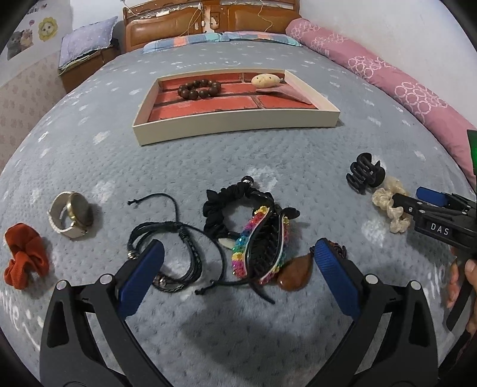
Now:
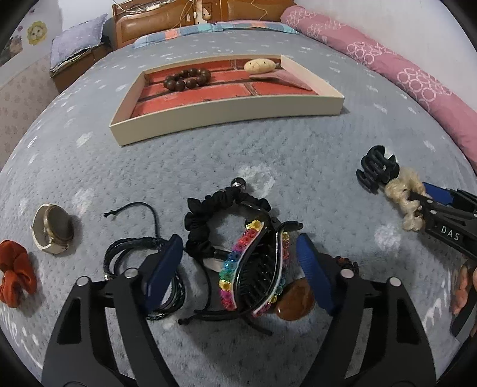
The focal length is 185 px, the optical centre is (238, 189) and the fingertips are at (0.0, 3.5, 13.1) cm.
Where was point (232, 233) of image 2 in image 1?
[242, 220]
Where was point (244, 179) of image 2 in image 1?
[252, 177]
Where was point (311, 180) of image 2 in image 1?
[307, 181]
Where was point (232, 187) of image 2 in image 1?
[243, 182]
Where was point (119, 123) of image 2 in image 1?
[141, 125]
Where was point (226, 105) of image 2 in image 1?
[236, 116]
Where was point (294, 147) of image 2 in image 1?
[294, 154]
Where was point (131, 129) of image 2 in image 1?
[150, 131]
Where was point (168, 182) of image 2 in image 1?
[187, 177]
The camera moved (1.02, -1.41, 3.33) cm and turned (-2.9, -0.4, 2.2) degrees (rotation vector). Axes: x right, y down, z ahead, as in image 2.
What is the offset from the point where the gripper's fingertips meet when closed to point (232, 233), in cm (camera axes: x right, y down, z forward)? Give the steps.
Same point in image 1: (242, 220)
Lens distortion: small
With the camera's turn undone = (242, 220) rotated by (2.9, 0.4, -2.2) degrees = (244, 210)
Shift in y = 210 - 233 = -23 px
Pixels from centre = 210 - 189 = 21 px
Depth = (focal length * move down - pixels from centre * move ahead) / shift = (185 * (-1.41) - 21 * 3.33) / (-23) = (-260.85 - 69.93) / (-23) = -330.78 / (-23) = 14.4 cm
Right of the camera = (x - centre x) * depth / focal length = (232 - 238) * 14.4 / 185 = -0.5 cm
Down from the camera = (y - centre y) * depth / focal length = (233 - 189) * 14.4 / 185 = 3.4 cm
Offset = (right, down, depth) - fingertips = (-0.5, 3.4, 14.4) - (0.0, 3.5, 13.1) = (-0.5, -0.1, 1.3) cm
Between the fingers? maybe
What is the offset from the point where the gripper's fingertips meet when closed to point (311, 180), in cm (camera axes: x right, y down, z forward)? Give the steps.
Same point in image 1: (307, 181)
Lens distortion: small
With the camera's turn undone = (307, 181) rotated by (2.9, 0.4, -2.2) degrees = (308, 169)
Shift in y = 169 - 180 = -11 px
Pixels from centre = 169 - 189 = -20 px
Depth = (focal length * move down - pixels from centre * move ahead) / shift = (185 * (-1.41) - (-20) * 3.33) / (-11) = (-260.85 - (-66.6)) / (-11) = -194.25 / (-11) = 17.7 cm
Right of the camera: about 7.4 cm
Down from the camera: about -0.9 cm
Offset = (right, down, depth) - fingertips = (7.4, -0.9, 17.7) - (0.0, 3.5, 13.1) = (7.4, -4.4, 4.6) cm
Between the fingers? no
